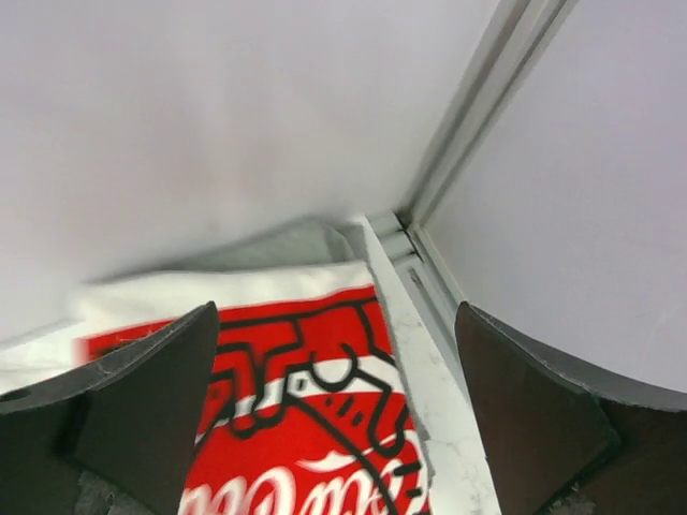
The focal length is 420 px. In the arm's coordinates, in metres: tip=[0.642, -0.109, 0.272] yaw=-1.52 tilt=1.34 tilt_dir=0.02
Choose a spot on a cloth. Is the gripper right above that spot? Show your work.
Cloth: at (306, 431)
Where the gripper would land: (306, 397)
Gap right in the image ~ 0.001 m
Gap up in the image ~ -0.024 m
Image right, in the arm's axes = (cos(yaw), sin(yaw)) = (cos(-1.52), sin(-1.52)) = (0.051, -0.999)
Image up, in the arm's axes = (-sin(yaw), cos(yaw)) = (0.999, 0.051)
Move = gap right * image right + gap up * image up = 0.001 * (0.051, -0.999) + (-0.024) * (0.999, 0.051) = (-0.024, -0.002) m
Target = tip + move = (0.642, -0.109) + (-0.024, -0.002) = (0.618, -0.111) m
Distance to move = sqrt((-0.024)**2 + (-0.002)**2) = 0.024 m
Lined up (within 0.02 m)? 0.024 >= 0.02, so no
